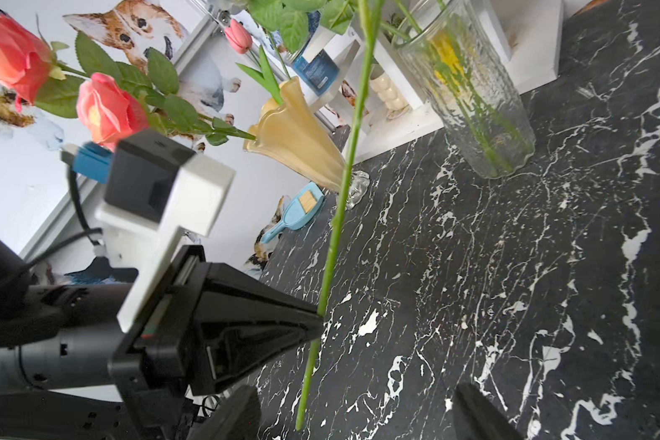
Move the end effector until it points at the pink rose near (110, 111) — how far in each direction, sideways and vertical? I need it in centimetres. Answer: 25.5 left and 6.8 up
